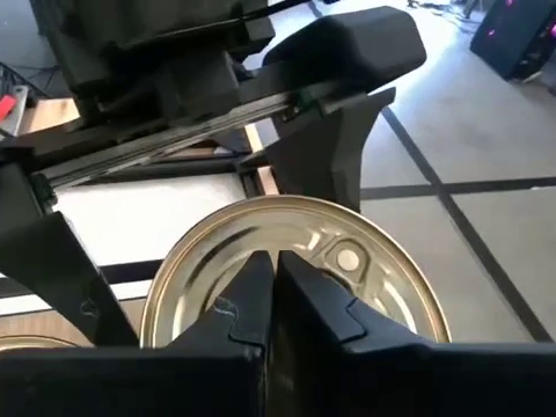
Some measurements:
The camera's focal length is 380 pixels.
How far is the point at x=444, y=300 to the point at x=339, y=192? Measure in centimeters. 144.4
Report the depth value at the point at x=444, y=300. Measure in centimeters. 141.7
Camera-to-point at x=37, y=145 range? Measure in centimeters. 9.8
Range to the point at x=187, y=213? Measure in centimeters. 44.4
